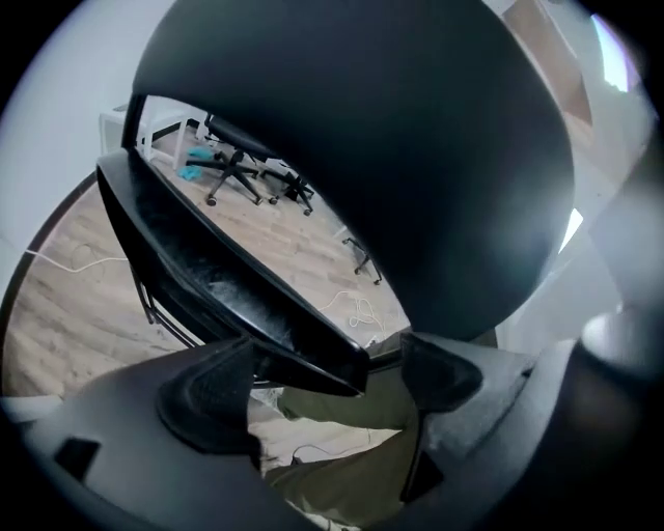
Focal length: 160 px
Prompt: In three-dimensional space, how far apart are the spot at (x=239, y=219) and the spot at (x=218, y=185)? Roughly is fine.
Response: 0.3 metres

Prompt: Check which of the spot at (x=289, y=253) and the spot at (x=353, y=266) is farther from the camera.
Response: the spot at (x=353, y=266)

Prompt: Please identify which of the spot at (x=261, y=203) and the spot at (x=218, y=185) is nearest the camera.
Response: the spot at (x=218, y=185)

Prompt: Give the depth of the spot at (x=360, y=262) relative to the camera. Roughly is fine.
Response: 2.0 metres

